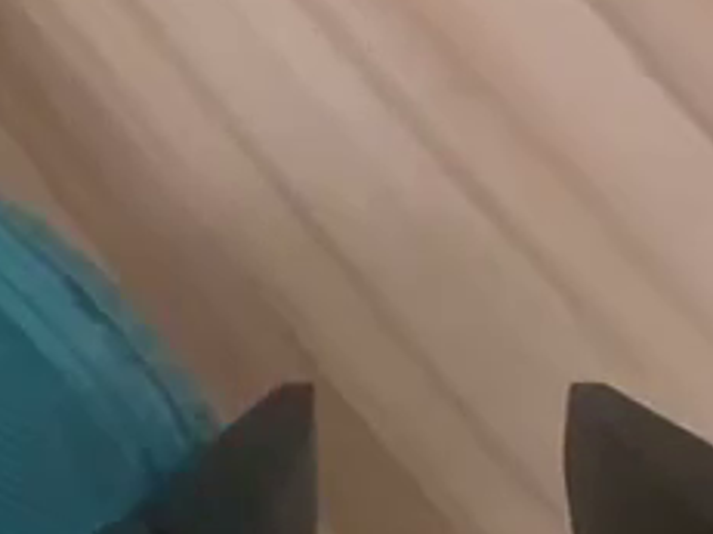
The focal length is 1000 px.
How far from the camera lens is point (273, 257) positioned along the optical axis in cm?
27.4

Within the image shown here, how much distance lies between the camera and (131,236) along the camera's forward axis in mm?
278

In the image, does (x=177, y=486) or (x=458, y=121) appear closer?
(x=177, y=486)

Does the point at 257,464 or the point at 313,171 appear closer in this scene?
the point at 257,464

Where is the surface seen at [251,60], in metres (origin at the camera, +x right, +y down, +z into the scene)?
(-0.029, -0.057, 0.273)

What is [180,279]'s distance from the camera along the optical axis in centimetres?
27.7

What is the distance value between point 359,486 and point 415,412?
0.084ft

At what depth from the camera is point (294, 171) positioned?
10.73 inches

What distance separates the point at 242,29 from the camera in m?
0.273

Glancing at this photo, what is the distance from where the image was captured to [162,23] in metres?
0.275

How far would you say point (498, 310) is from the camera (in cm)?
26.8

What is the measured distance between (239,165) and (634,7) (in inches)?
4.48

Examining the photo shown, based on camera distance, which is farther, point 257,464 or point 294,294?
point 294,294

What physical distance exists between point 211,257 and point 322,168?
0.129 ft

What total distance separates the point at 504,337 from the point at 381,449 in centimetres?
4.5

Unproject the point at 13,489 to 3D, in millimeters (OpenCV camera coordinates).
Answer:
(-39, 26, 115)

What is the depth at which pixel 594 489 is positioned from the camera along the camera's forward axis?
3.78 inches

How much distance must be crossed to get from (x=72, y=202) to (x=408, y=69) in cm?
10.1

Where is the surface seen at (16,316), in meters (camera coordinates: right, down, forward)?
(-0.037, 0.005, 0.110)

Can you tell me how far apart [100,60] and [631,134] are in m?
0.147

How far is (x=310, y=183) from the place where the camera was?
272 millimetres
